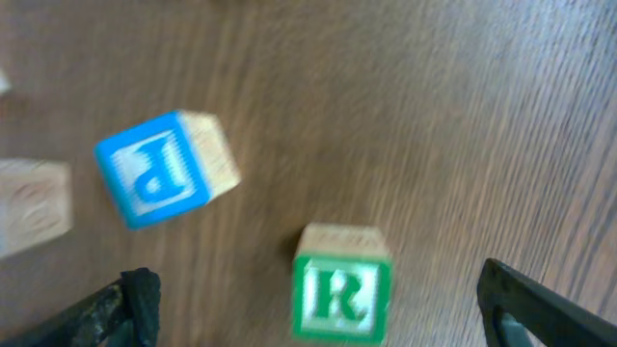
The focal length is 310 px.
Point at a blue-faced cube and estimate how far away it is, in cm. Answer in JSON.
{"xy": [166, 160], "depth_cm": 9.9}
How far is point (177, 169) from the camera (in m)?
0.10
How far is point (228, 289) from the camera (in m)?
0.14
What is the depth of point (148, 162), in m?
0.10
